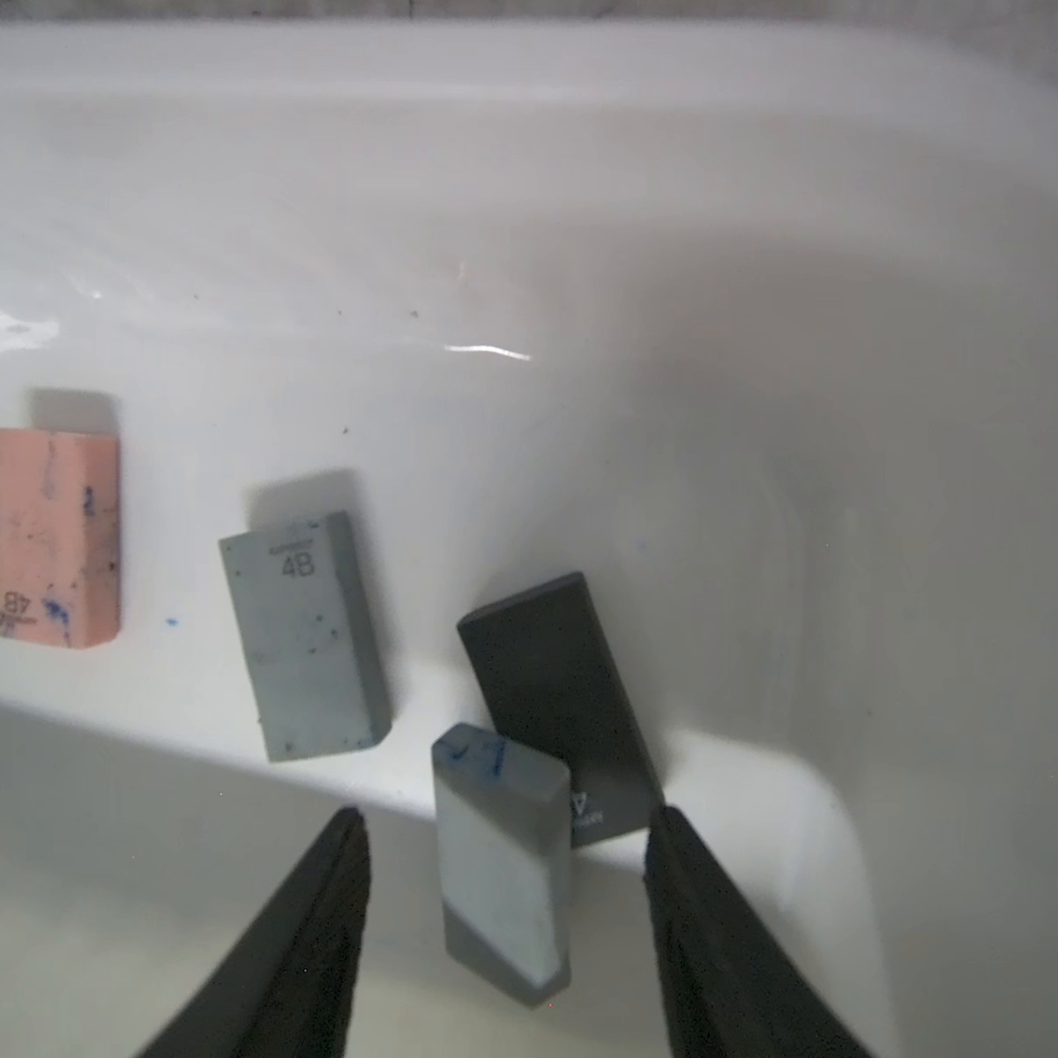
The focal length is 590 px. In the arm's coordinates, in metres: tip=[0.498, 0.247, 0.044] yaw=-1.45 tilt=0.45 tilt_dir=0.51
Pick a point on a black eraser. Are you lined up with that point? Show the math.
Black eraser: at (536, 644)
Where the gripper would land: (524, 822)
Gap right in the image ≈ 0.000 m
Gap up in the image ≈ 0.027 m
Image right, in the arm's axes = (cos(yaw), sin(yaw)) = (cos(-1.45), sin(-1.45)) = (0.121, -0.993)
Image up, in the arm's axes = (-sin(yaw), cos(yaw)) = (0.993, 0.121)
Move = gap right · image right + gap up · image up = 0.000 · (0.121, -0.993) + 0.027 · (0.993, 0.121) = (0.027, 0.003) m
New position = tip + move = (0.498, 0.247) + (0.027, 0.003) = (0.525, 0.250) m
Length of the move = √(0.027² + 0.003²) = 0.027 m
Lined up (within 0.02 m)? 0.027 ≥ 0.02, so no
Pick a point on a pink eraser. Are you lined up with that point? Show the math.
Pink eraser: at (54, 472)
Where the gripper would land: (524, 822)
Gap right in the image ≈ -0.101 m
Gap up in the image ≈ 0.057 m
Image right, in the arm's axes = (cos(yaw), sin(yaw)) = (cos(-1.45), sin(-1.45)) = (0.121, -0.993)
Image up, in the arm's axes = (-sin(yaw), cos(yaw)) = (0.993, 0.121)
Move = gap right · image right + gap up · image up = -0.101 · (0.121, -0.993) + 0.057 · (0.993, 0.121) = (0.044, 0.107) m
New position = tip + move = (0.498, 0.247) + (0.044, 0.107) = (0.542, 0.354) m
Length of the move = √(0.044² + 0.107²) = 0.116 m
Lined up (within 0.02 m)? 0.116 ≥ 0.02, so no
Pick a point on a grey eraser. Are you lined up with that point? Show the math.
Grey eraser: at (295, 582)
Where the gripper would land: (524, 822)
Gap right in the image ≈ -0.047 m
Gap up in the image ≈ 0.037 m
Image right, in the arm's axes = (cos(yaw), sin(yaw)) = (cos(-1.45), sin(-1.45)) = (0.121, -0.993)
Image up, in the arm's axes = (-sin(yaw), cos(yaw)) = (0.993, 0.121)
Move = gap right · image right + gap up · image up = -0.047 · (0.121, -0.993) + 0.037 · (0.993, 0.121) = (0.031, 0.051) m
New position = tip + move = (0.498, 0.247) + (0.031, 0.051) = (0.529, 0.298) m
Length of the move = √(0.031² + 0.051²) = 0.060 m
Lined up (within 0.02 m)? 0.060 ≥ 0.02, so no
